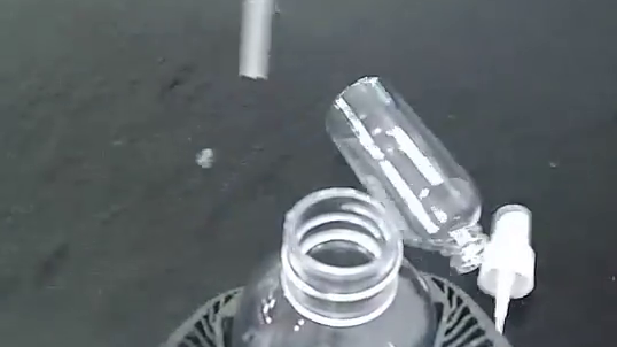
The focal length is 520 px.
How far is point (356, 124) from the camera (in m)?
0.263
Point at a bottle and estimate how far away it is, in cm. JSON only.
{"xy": [404, 166], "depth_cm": 24.8}
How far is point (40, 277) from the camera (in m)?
0.246
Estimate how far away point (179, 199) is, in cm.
26.8
